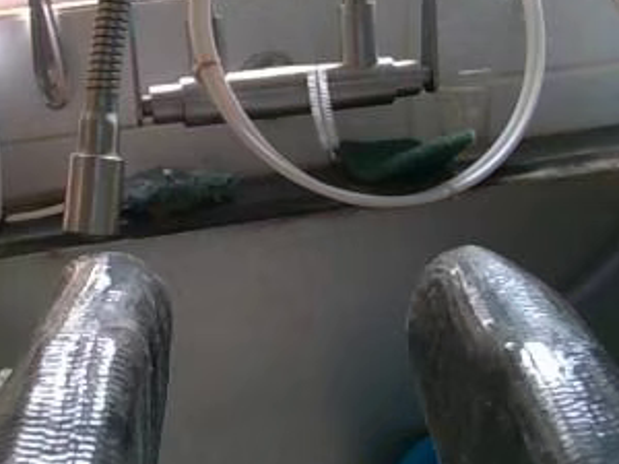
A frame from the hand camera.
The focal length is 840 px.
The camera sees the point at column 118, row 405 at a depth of 0.066 meters.
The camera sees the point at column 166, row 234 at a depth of 0.490 meters.
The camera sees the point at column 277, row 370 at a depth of 0.536 meters.
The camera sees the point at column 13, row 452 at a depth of 0.060 meters.
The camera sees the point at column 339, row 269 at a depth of 0.529 meters.
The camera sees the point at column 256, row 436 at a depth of 0.544 meters.
